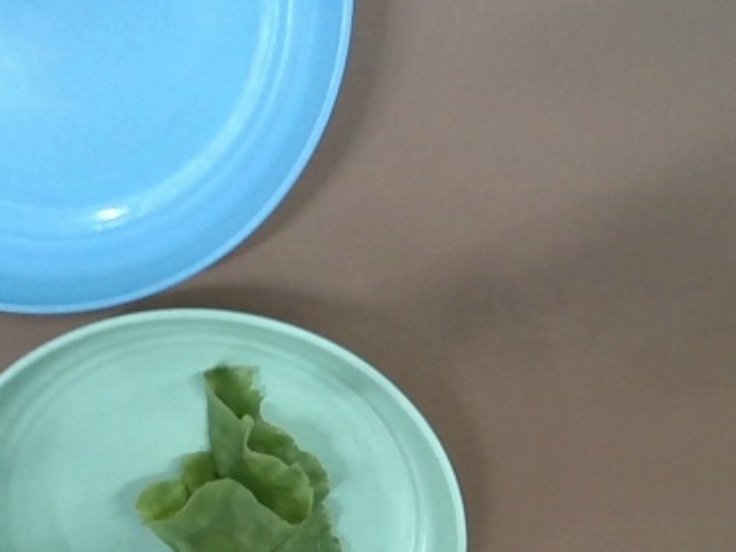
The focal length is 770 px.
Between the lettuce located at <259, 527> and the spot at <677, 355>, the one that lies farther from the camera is the spot at <677, 355>.
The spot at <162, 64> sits 24 centimeters from the camera.
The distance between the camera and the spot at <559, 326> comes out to 29 centimeters.
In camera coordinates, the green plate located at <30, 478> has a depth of 27 centimeters.
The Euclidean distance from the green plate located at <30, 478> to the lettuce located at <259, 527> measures 9 centimeters.
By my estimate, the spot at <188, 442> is 28 centimeters from the camera.
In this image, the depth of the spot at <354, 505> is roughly 29 centimeters.
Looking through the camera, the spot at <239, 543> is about 26 centimeters away.
